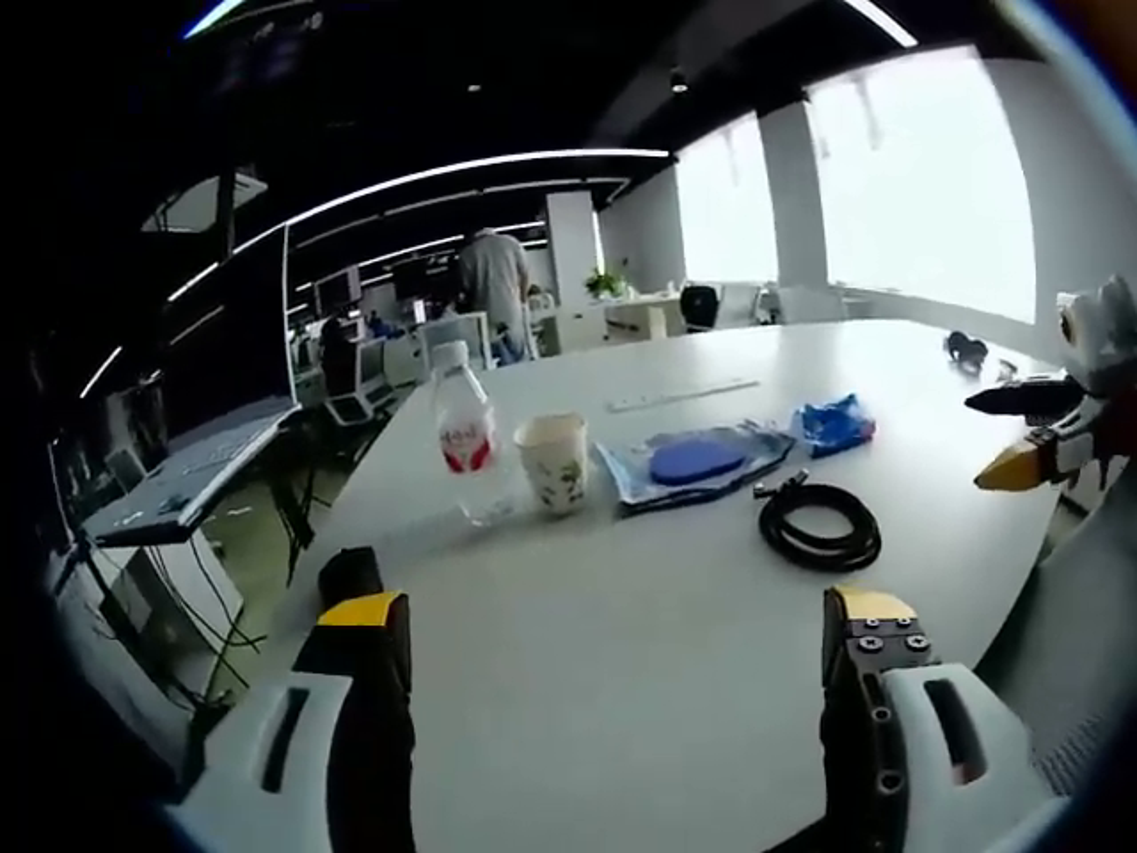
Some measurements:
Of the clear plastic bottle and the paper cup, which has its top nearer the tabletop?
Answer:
The paper cup
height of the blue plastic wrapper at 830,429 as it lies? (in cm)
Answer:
3.8 cm
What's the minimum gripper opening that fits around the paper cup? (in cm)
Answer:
5.9 cm
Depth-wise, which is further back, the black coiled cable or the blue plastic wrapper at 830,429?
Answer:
The blue plastic wrapper
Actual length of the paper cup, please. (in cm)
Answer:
9.8 cm
